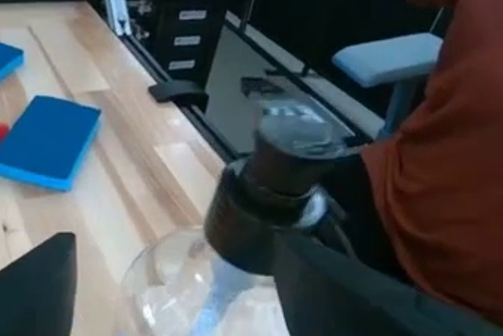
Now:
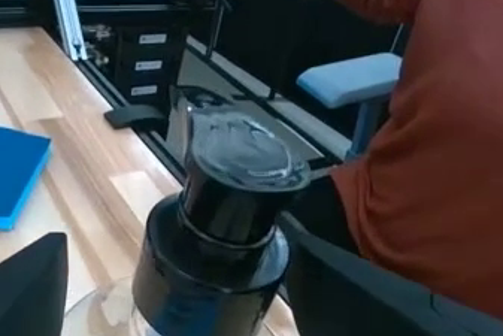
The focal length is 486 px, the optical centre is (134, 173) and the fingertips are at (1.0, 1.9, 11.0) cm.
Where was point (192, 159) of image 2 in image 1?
[259, 134]
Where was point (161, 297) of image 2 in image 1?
[229, 234]
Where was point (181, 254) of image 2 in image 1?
[246, 201]
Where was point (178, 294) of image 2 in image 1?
[241, 231]
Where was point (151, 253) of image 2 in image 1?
[222, 200]
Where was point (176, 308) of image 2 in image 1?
[240, 241]
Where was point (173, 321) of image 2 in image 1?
[237, 252]
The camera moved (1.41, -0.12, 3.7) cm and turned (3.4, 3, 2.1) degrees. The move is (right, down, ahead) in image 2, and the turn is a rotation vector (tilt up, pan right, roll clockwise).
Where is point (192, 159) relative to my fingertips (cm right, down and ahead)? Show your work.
In image 1: (259, 134)
Lens distortion: small
With the camera's turn undone = (259, 134) rotated by (-3.4, -3, -2.1) degrees = (231, 159)
Parallax in x = 231 − 192 = 39 px
Pixels from centre = 231 − 134 = 97 px
Depth = (focal length × move right − pixels from centre × move ahead) / parallax = (486 × 1.41 − 97 × 3.7) / 39 = (685.26 − 358.9) / 39 = 326.36 / 39 = 8.4 cm
Right of the camera = (x − centre x) × depth / focal length = (192 − 134) × 8.4 / 486 = 1.0 cm
Down from the camera = (y − centre y) × depth / focal length = (159 − 173) × 8.4 / 486 = -0.2 cm
Offset = (right, down, depth) − fingertips = (1.0, -0.2, 8.4) − (1.0, 1.9, 11.0) = (0.0, -2.1, -2.6) cm
Between the fingers? no
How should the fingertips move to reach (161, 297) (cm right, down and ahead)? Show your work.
In image 1: (229, 234)
Lens distortion: small
With the camera's turn undone = (229, 234) rotated by (-3.4, -3, -2.1) degrees = (206, 260)
Parallax in x = 206 − 161 = 45 px
Pixels from centre = 206 − 134 = 72 px
Depth = (focal length × move right − pixels from centre × move ahead) / parallax = (486 × 1.41 − 72 × 3.7) / 45 = (685.26 − 266.4) / 45 = 418.86 / 45 = 9.3 cm
Right of the camera = (x − centre x) × depth / focal length = (161 − 134) × 9.3 / 486 = 0.5 cm
Down from the camera = (y − centre y) × depth / focal length = (297 − 173) × 9.3 / 486 = 2.4 cm
Offset = (right, down, depth) − fingertips = (0.5, 2.4, 9.3) − (1.0, 1.9, 11.0) = (-0.5, 0.5, -1.7) cm
Between the fingers? yes
